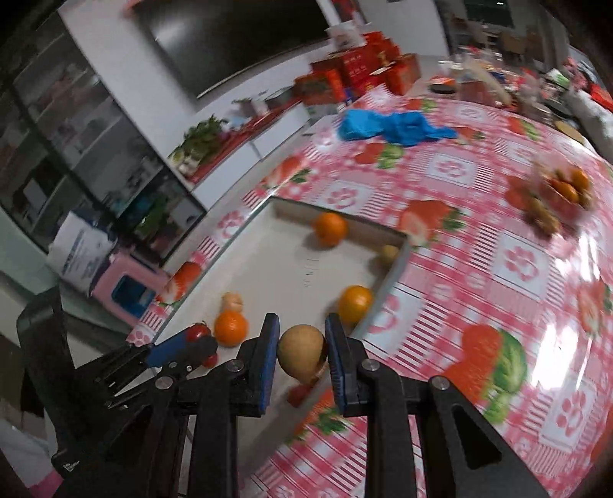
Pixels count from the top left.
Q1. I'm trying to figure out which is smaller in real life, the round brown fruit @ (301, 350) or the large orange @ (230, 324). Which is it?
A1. the round brown fruit

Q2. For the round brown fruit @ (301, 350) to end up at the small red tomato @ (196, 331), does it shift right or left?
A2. left

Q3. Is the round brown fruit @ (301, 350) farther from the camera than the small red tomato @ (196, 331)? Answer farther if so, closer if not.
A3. closer

